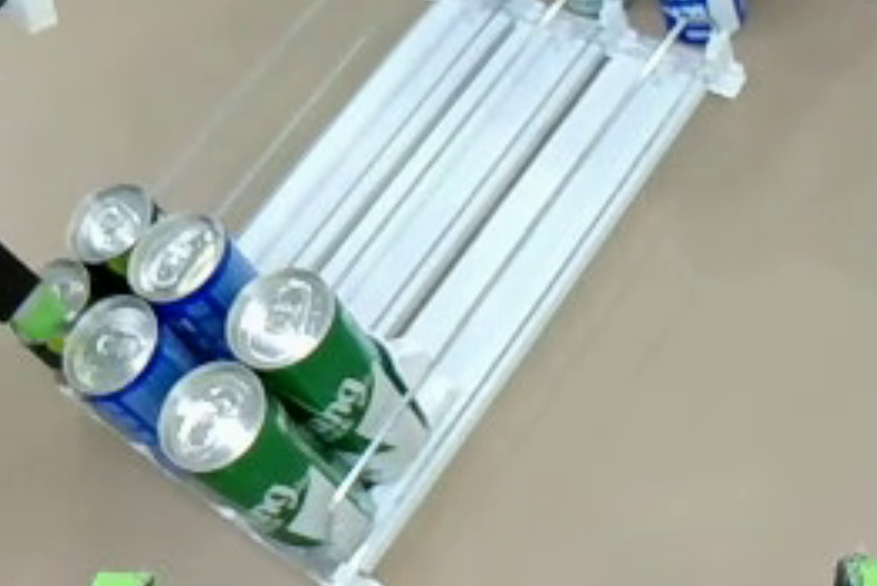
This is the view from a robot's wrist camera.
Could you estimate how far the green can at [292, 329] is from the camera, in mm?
Its depth is about 520mm.
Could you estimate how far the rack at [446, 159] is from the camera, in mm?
Its depth is about 732mm.
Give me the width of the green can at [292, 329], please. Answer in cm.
Maybe 4.9cm.
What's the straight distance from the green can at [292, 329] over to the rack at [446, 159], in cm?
Just about 23.4cm.
